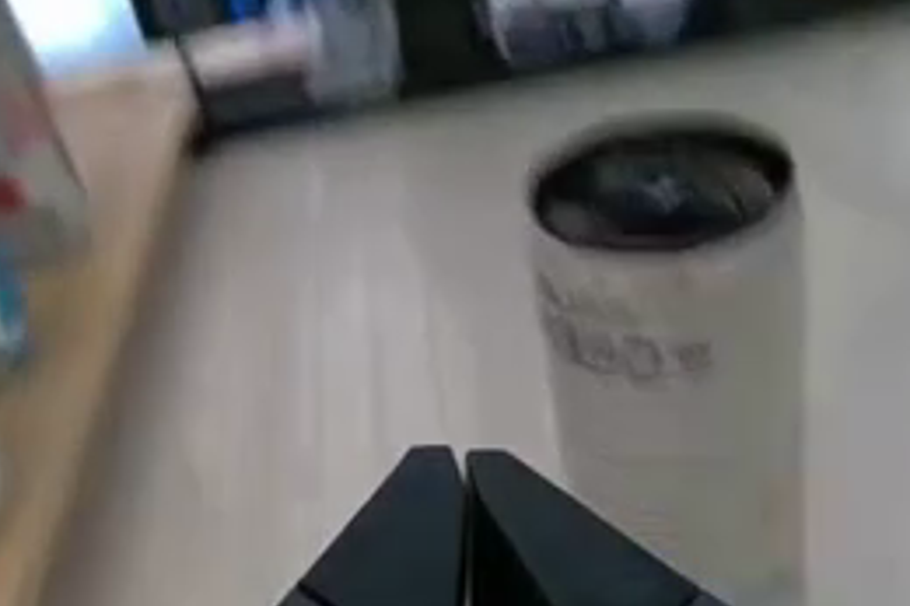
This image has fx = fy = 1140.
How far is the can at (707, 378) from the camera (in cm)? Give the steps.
Real size: about 5.3 cm
Edges: (551, 378), (803, 378)
Size in the image = 803 - 551 = 252 px
Depth = focal length * real size / size in the image = 1140 * 5.3 / 252 = 24.0 cm
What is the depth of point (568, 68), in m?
0.646
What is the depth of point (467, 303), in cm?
49.0
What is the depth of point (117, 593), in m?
0.394
